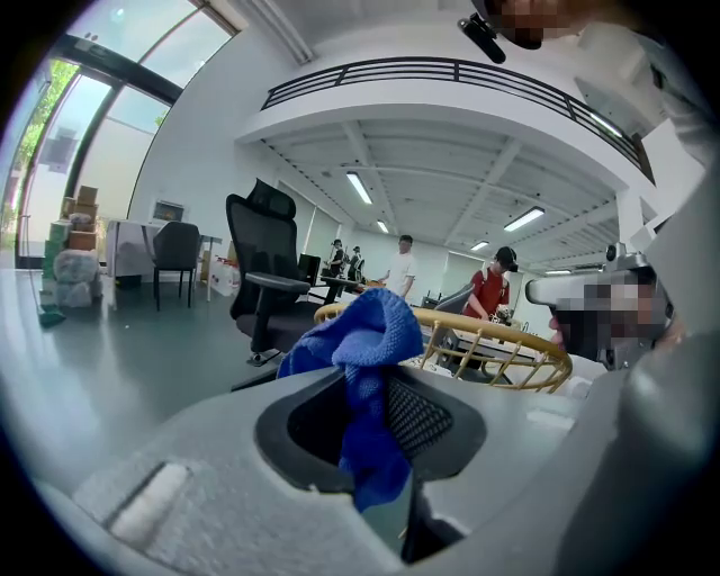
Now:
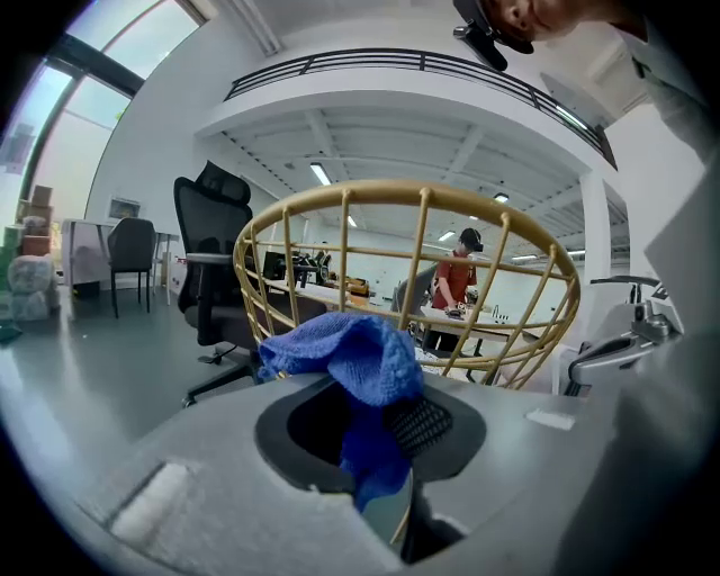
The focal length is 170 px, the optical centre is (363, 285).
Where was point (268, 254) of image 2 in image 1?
[302, 256]
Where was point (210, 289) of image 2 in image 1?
[266, 305]
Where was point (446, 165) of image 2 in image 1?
[481, 177]
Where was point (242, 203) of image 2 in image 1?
[288, 217]
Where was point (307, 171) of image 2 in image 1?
[343, 179]
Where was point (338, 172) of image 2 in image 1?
[373, 181]
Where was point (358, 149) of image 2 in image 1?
[393, 159]
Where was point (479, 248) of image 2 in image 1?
[514, 268]
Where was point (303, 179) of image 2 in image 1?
[339, 186]
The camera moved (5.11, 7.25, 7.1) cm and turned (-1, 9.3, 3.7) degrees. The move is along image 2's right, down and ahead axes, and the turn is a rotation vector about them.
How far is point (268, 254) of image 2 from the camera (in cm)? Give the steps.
In image 1: (302, 256)
Lens distortion: too large to triangulate
Estimated depth ≈ 365.1 cm
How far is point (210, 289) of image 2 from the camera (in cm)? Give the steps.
In image 1: (266, 305)
Lens distortion: too large to triangulate
Estimated depth ≈ 39.4 cm
